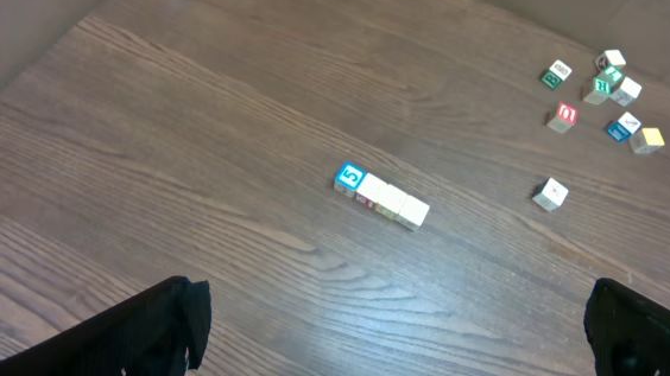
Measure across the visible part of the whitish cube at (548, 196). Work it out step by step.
Real span ≈ 3.9 cm
Edges: (542, 205), (559, 183)
Apparent span = √((559 - 542)² + (205 - 183)²) = 28 px
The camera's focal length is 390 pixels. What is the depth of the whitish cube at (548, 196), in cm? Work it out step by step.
Depth = focal length × real span / apparent span = 390 × 3.9 / 28 = 54.3 cm
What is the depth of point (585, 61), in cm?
68.5
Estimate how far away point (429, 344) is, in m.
0.450
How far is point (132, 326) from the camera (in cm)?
7.1
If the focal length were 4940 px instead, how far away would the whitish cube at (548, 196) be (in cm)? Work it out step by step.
Depth = focal length × real span / apparent span = 4940 × 3.9 / 28 = 688.1 cm
